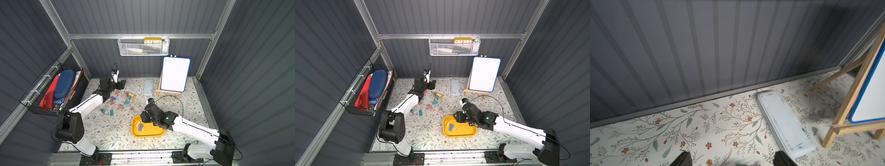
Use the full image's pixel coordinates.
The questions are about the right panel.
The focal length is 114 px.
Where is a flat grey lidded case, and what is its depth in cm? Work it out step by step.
Pixel: (784, 124)
Opposite edges: (771, 131), (796, 115)
Apparent size = sqrt((796 - 771)^2 + (131 - 115)^2) = 30 px
Physical size ≈ 9.1 cm
Depth = focal length * physical size / apparent size = 114 * 9.1 / 30 = 34.6 cm
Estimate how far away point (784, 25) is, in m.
0.352
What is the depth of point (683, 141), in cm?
31.6
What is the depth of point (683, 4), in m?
0.239
